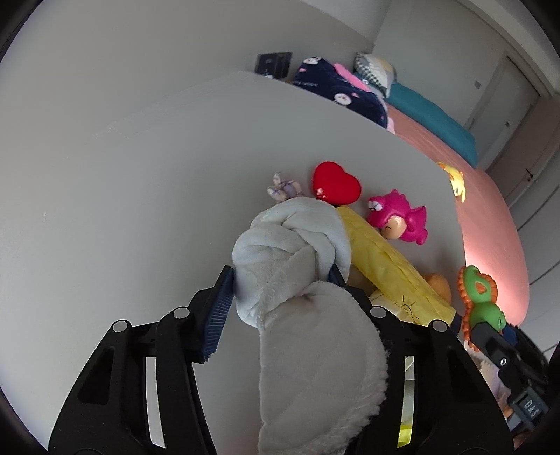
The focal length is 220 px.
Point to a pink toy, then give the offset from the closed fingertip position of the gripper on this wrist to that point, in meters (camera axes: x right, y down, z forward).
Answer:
[399,217], offset (0.099, -0.040, 0.032)

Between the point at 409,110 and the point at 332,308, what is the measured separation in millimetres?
1943

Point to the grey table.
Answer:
(140, 175)

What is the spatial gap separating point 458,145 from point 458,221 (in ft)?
5.935

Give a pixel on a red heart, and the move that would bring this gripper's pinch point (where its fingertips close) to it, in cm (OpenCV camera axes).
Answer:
(336, 184), offset (4.9, -6.9, 5.2)

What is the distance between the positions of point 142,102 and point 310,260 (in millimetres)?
319

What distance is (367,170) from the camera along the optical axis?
247mm

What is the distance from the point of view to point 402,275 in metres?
0.123

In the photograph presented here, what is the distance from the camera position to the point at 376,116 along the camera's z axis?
19.41 inches

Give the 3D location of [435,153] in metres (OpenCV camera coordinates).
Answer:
(1.026, -0.468, 1.112)

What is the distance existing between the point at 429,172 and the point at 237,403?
40.4cm

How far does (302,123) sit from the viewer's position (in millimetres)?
279

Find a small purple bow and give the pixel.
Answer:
(285, 187)

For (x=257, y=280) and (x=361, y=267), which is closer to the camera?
(x=257, y=280)

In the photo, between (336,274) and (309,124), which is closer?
(336,274)

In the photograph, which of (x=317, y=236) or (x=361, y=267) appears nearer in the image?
(x=317, y=236)

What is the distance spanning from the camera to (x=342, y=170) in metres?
0.192

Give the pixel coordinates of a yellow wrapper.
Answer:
[385, 263]

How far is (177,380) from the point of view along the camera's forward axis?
4.3 centimetres

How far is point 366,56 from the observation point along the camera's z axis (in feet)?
4.222

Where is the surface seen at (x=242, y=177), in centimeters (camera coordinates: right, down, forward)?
(-3.5, -4.2, 19.2)

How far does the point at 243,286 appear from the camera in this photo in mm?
102

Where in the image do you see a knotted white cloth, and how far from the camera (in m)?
(291, 252), 0.105 m
